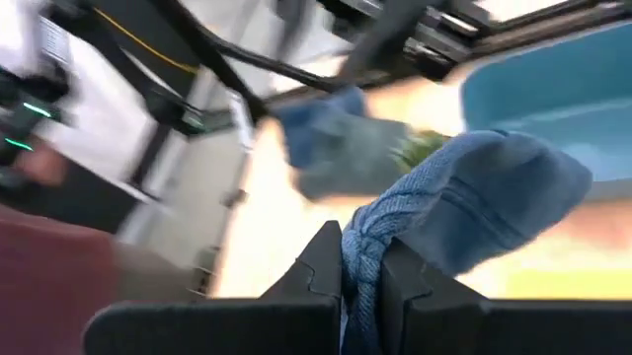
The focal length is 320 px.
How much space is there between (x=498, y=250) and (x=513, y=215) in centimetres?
1.5

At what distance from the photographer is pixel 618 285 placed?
0.34m

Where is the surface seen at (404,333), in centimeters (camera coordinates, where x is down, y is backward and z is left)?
(2.9, -5.8, -1.6)

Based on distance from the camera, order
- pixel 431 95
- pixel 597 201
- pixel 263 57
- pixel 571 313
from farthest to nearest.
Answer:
1. pixel 263 57
2. pixel 431 95
3. pixel 597 201
4. pixel 571 313

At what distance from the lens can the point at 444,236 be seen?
112 millimetres

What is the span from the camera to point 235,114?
0.80 m

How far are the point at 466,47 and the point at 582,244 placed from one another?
0.32 metres

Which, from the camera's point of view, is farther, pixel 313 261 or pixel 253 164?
pixel 253 164

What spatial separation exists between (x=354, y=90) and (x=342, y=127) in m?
0.14

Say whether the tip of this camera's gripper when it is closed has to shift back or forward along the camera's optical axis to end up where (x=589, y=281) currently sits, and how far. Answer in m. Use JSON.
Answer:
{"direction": "forward", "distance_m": 0.241}

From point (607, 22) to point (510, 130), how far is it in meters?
0.27

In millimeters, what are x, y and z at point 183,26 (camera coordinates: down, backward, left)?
(-308, -631, 273)

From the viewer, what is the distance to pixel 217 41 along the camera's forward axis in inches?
26.88

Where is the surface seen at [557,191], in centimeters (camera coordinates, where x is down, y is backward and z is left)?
(0.5, -11.3, -8.7)

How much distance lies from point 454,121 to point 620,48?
224mm

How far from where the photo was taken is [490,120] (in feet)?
1.64

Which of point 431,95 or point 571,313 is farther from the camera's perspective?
point 431,95

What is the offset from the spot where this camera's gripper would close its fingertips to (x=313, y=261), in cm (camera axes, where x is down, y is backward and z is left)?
(0.1, 3.7, 1.2)

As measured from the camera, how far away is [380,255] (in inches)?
2.99

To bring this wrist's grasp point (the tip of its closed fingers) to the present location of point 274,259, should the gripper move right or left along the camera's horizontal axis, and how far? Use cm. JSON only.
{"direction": "left", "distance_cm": 8.9}

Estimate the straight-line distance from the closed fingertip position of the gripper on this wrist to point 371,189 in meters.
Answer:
0.44

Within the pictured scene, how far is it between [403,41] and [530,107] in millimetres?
384

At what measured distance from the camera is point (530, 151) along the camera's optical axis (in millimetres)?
105

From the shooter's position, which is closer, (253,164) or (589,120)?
(589,120)

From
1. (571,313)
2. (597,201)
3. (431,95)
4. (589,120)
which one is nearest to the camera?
(571,313)

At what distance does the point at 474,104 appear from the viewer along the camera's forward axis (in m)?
0.47

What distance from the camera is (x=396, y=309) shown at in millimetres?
62
